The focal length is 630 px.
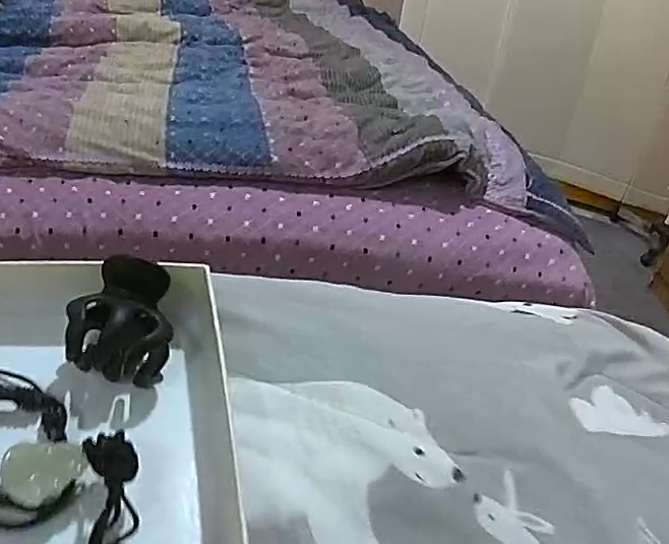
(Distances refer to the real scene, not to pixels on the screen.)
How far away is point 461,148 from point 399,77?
0.510 m

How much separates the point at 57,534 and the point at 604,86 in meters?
2.703

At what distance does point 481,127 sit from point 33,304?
1121 millimetres

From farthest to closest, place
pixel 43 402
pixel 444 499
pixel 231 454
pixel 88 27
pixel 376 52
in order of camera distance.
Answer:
1. pixel 376 52
2. pixel 88 27
3. pixel 444 499
4. pixel 43 402
5. pixel 231 454

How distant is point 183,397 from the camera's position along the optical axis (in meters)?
0.266

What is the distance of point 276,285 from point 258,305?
0.023 metres

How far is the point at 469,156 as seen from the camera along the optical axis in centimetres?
105.8

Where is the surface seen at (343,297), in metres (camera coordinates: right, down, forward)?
(0.005, 0.014, 0.356)

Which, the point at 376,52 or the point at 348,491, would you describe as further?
the point at 376,52

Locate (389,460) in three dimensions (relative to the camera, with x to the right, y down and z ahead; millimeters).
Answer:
(26, 80, 266)

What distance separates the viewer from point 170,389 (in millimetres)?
268

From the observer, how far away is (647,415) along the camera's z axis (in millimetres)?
352

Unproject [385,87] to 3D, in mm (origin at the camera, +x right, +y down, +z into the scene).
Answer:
(133, -416, 1384)

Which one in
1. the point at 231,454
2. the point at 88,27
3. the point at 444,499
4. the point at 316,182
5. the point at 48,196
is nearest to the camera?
the point at 231,454

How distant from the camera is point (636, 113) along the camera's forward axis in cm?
248.3

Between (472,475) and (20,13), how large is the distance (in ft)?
5.130

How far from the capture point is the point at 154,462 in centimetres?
23.4

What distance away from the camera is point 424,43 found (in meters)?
2.217

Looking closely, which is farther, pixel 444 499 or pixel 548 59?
pixel 548 59

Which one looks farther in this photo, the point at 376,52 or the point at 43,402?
the point at 376,52

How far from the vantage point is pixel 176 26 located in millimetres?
1459

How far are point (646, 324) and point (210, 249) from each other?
1731 mm

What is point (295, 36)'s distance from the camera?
1.585m
